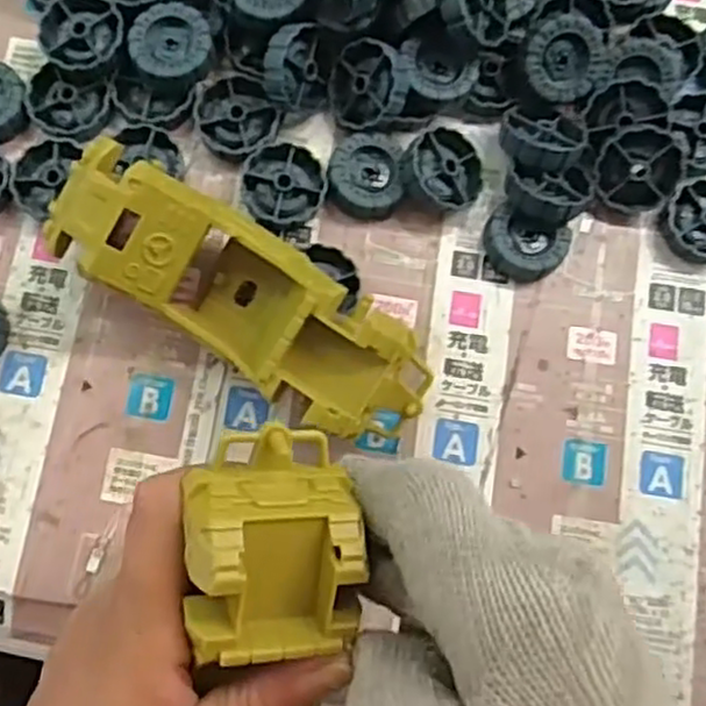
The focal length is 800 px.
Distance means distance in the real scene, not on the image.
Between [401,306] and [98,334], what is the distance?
141 mm

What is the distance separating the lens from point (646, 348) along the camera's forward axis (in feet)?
1.26

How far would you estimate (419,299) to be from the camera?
0.38 meters

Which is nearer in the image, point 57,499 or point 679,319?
point 57,499

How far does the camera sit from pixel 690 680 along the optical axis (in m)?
0.35

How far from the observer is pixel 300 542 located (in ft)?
0.78

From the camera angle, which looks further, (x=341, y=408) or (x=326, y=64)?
(x=326, y=64)

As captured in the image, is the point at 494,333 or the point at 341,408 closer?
the point at 341,408

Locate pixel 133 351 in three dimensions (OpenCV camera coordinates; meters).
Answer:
(-0.101, -0.001, 0.362)

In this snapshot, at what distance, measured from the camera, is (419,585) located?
22.3cm

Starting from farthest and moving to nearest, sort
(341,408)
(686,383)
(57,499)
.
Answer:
1. (686,383)
2. (57,499)
3. (341,408)

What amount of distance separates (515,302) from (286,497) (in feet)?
0.61

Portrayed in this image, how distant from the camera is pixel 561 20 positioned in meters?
0.37

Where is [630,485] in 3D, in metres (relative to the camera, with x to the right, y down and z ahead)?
(0.126, 0.060, 0.369)

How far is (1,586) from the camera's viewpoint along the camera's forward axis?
0.34 metres

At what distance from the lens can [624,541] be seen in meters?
0.36

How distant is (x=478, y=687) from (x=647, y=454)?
204 mm

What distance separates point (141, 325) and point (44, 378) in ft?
0.16

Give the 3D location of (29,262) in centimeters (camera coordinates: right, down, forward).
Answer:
(-15.2, -4.3, 36.9)

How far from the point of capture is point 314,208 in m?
0.37

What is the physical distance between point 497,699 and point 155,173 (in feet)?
0.76

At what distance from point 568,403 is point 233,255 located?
0.551 ft

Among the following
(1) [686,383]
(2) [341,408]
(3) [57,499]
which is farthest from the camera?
(1) [686,383]
